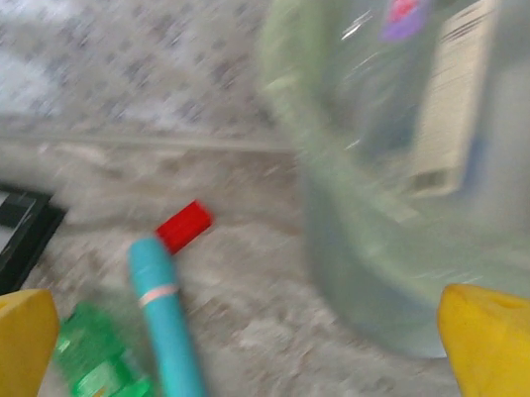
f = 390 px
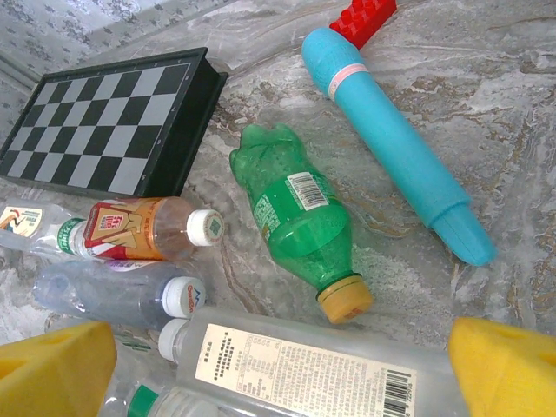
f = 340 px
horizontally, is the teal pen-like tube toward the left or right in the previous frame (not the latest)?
left
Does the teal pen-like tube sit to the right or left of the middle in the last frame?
right
